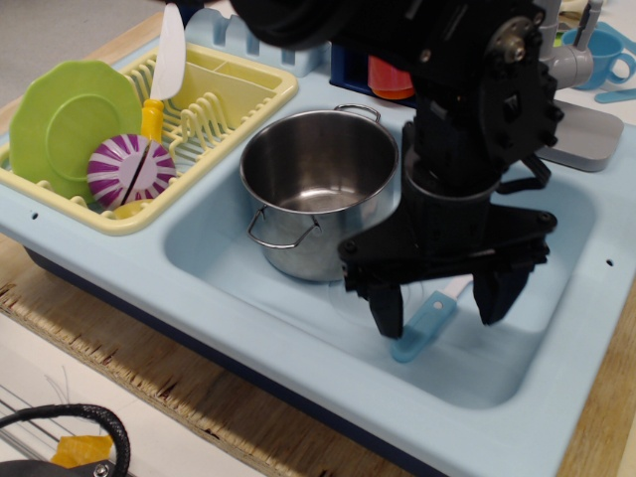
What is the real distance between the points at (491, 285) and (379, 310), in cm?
6.2
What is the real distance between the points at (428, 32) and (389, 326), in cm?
17.2
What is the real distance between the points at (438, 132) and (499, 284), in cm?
10.4
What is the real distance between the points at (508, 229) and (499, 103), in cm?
9.4
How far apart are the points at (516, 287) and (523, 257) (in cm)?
1.8
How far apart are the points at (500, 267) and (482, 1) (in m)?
0.150
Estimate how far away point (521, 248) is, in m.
0.290
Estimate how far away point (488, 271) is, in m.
0.315
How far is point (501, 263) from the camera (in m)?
0.292
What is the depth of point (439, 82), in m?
0.230
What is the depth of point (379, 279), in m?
0.288
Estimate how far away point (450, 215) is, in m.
0.257
